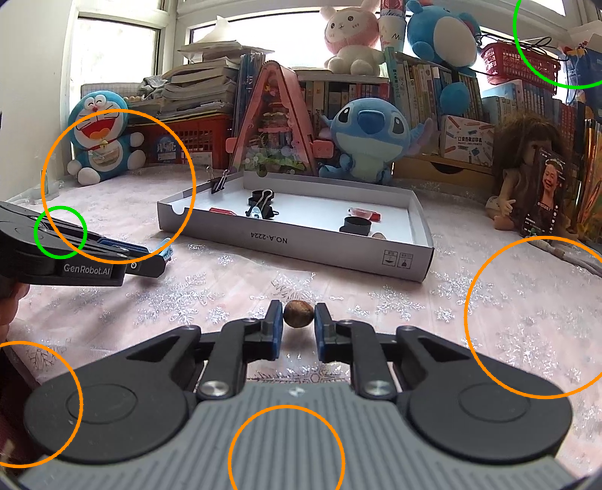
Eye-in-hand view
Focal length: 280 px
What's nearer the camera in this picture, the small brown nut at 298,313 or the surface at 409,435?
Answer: The surface at 409,435.
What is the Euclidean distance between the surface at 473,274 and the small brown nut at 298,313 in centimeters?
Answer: 21.4 cm.
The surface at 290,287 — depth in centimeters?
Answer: 22.1 cm.
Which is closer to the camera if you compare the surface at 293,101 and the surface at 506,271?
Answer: The surface at 506,271.
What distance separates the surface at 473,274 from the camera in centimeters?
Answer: 25.0 cm.
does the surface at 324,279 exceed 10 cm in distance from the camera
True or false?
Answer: True.
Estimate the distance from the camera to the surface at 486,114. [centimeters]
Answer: 49.2 cm.
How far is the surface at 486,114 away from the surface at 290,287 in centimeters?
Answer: 61.4 cm.
